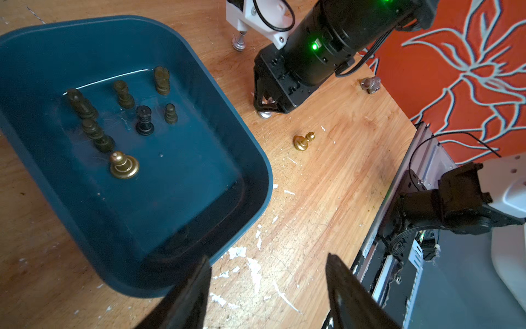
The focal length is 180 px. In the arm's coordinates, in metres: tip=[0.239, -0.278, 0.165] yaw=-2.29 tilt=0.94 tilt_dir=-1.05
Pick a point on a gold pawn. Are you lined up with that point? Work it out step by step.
Gold pawn: at (302, 141)
Going straight down, the gripper lands at: (229, 255)
Gap right in the picture ≈ 0.122 m
Gap up in the picture ≈ 0.155 m
Picture right, in the arm's axes = (cos(yaw), sin(yaw)) = (cos(-2.29), sin(-2.29)) = (-0.659, -0.752)
Picture up, in the arm's axes = (-sin(yaw), cos(yaw)) = (0.752, -0.659)
Move = gap right × picture right + gap up × picture up = 0.122 × (-0.659, -0.752) + 0.155 × (0.752, -0.659) = (0.036, -0.194) m
Goal = tip + move = (0.239, -0.278) + (0.036, -0.194) = (0.275, -0.472) m
Length of the move = √(0.036² + (-0.194)²) = 0.197 m
Lined up (within 0.02 m)? 0.197 ≥ 0.02, so no
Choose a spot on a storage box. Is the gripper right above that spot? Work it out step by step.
Storage box: at (228, 128)
Going straight down, the gripper lands at: (229, 255)
Gap right in the picture ≈ -0.006 m
Gap up in the picture ≈ 0.133 m
Picture right, in the arm's axes = (cos(yaw), sin(yaw)) = (cos(-2.29), sin(-2.29)) = (-0.659, -0.752)
Picture up, in the arm's axes = (-sin(yaw), cos(yaw)) = (0.752, -0.659)
Move = gap right × picture right + gap up × picture up = -0.006 × (-0.659, -0.752) + 0.133 × (0.752, -0.659) = (0.104, -0.083) m
Goal = tip + move = (0.239, -0.278) + (0.104, -0.083) = (0.343, -0.361) m
Length of the move = √(0.104² + (-0.083)²) = 0.133 m
Lined up (within 0.02 m)? 0.133 ≥ 0.02, so no
